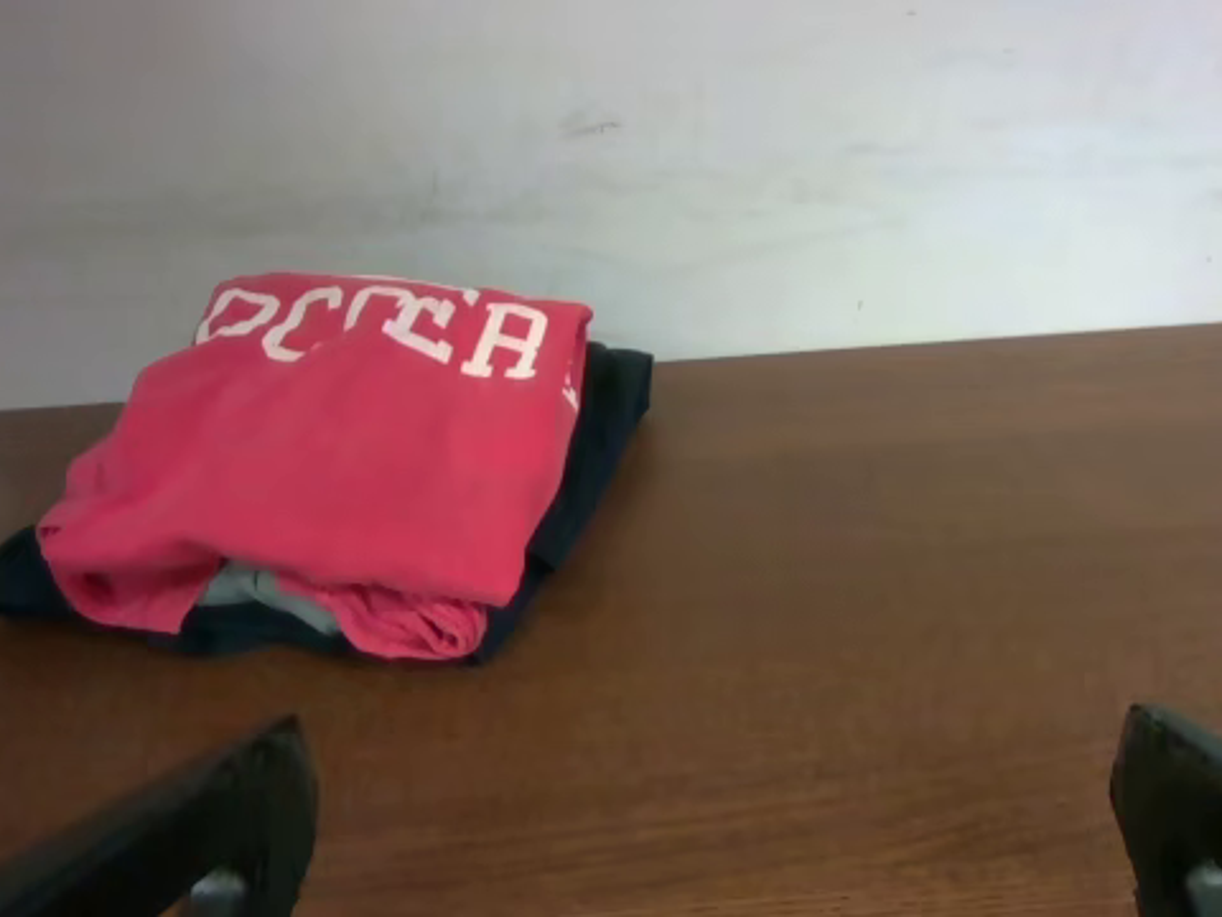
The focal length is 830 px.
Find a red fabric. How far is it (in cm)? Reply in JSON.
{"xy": [337, 454], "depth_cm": 34.3}
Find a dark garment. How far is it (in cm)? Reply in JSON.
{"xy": [14, 589], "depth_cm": 38.8}
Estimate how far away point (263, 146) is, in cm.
53.3
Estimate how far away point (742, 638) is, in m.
0.362
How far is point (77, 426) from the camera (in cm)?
58.0
